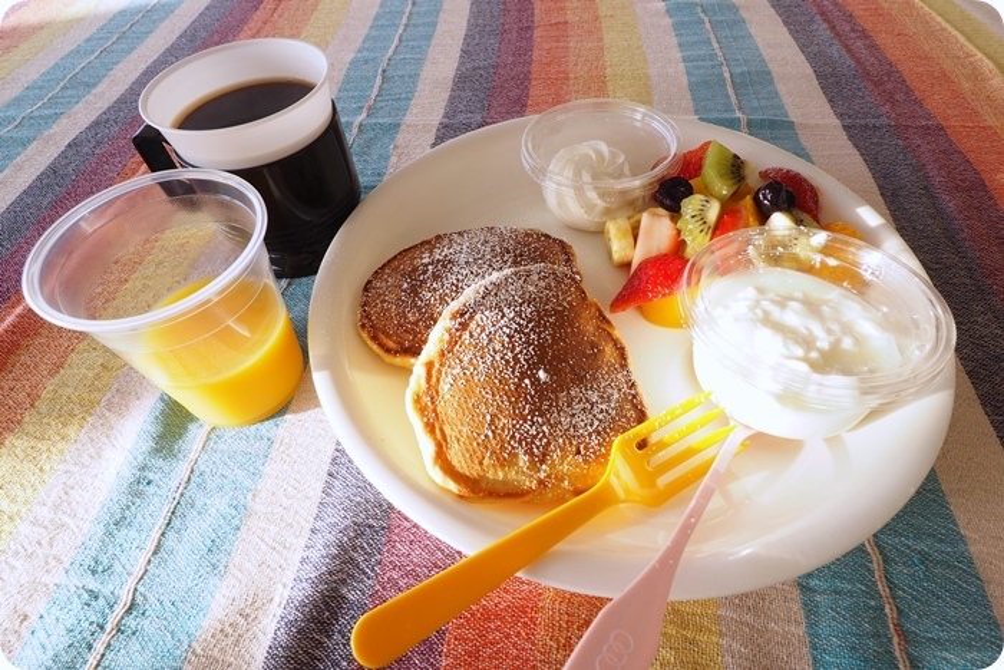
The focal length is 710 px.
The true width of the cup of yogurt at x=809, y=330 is 0.092 meters.
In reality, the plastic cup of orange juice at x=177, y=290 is 0.075 meters wide.
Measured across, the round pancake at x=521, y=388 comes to 0.081 meters.
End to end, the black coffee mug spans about 0.089 meters.
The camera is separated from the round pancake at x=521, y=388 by 0.232 meters.
